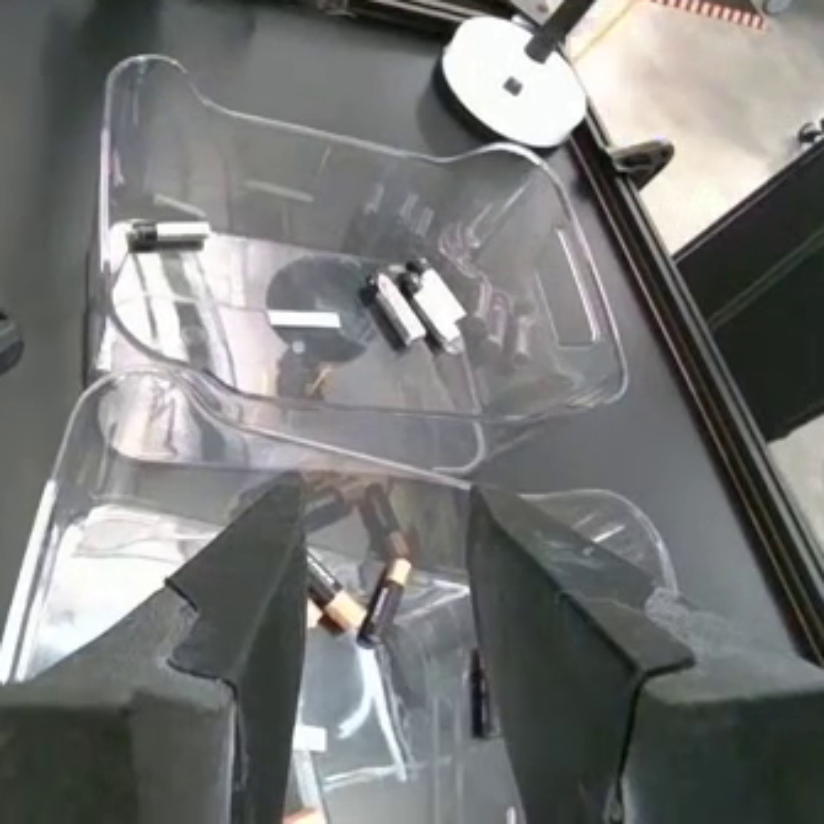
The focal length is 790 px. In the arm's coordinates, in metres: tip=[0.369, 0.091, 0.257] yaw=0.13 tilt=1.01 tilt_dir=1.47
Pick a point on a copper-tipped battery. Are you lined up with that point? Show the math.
Copper-tipped battery: at (389, 586)
Spot straight below the gripper: (109, 783)
Offset right in the picture ~ 0.115 m
Offset up in the picture ~ 0.087 m
Picture right, in the arm's axes = (cos(yaw), sin(yaw)) = (cos(0.13), sin(0.13)) = (0.992, 0.130)
Picture up, in the arm's axes = (-sin(yaw), cos(yaw)) = (-0.130, 0.992)
Move = offset right * picture right + offset up * picture up = 0.115 * (0.992, 0.130) + 0.087 * (-0.130, 0.992) = (0.103, 0.101) m
Target = tip + move = (0.369, 0.091) + (0.103, 0.101) = (0.472, 0.192) m
Length of the move = sqrt(0.103**2 + 0.101**2) = 0.144 m
Lined up (within 0.02 m)? 0.144 >= 0.02, so no
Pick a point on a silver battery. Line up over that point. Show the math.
Silver battery: at (384, 293)
Spot straight below the gripper: (109, 783)
Offset right in the picture ~ 0.121 m
Offset up in the picture ~ 0.268 m
Picture right, in the arm's axes = (cos(yaw), sin(yaw)) = (cos(0.13), sin(0.13)) = (0.992, 0.130)
Picture up, in the arm's axes = (-sin(yaw), cos(yaw)) = (-0.130, 0.992)
Move = offset right * picture right + offset up * picture up = 0.121 * (0.992, 0.130) + 0.268 * (-0.130, 0.992) = (0.085, 0.282) m
Target = tip + move = (0.369, 0.091) + (0.085, 0.282) = (0.454, 0.373) m
Length of the move = sqrt(0.085**2 + 0.282**2) = 0.295 m
Lined up to begin with (within 0.02 m)? 0.295 >= 0.02, so no
